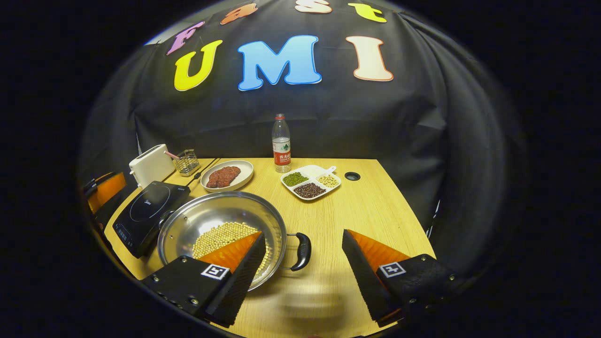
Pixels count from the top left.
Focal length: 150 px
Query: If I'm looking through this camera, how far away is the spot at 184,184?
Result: ~46.2 centimetres
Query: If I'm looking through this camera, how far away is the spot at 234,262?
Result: ~8.4 centimetres
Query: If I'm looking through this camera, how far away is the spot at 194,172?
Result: ~55.3 centimetres
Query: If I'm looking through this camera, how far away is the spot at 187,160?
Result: ~55.1 centimetres
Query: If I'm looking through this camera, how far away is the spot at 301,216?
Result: ~34.5 centimetres
